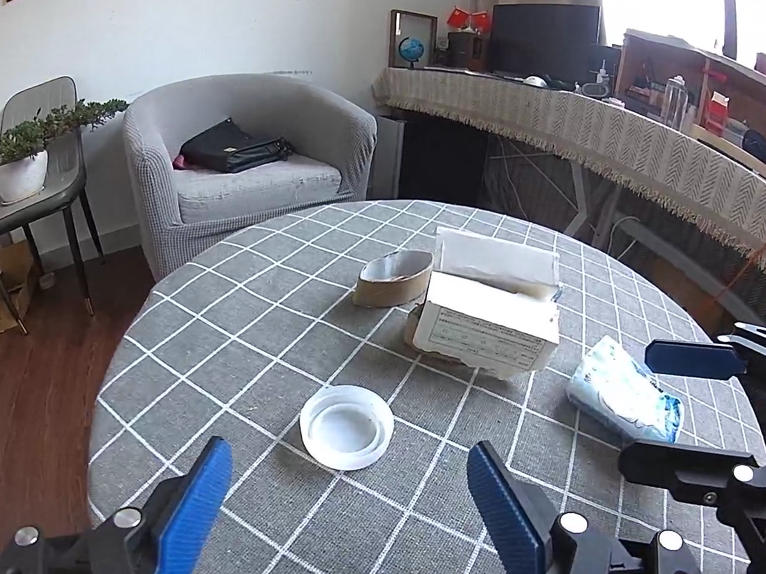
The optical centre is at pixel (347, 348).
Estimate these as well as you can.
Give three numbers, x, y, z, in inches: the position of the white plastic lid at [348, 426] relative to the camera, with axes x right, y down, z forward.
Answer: (0.0, 1.4, 6.5)
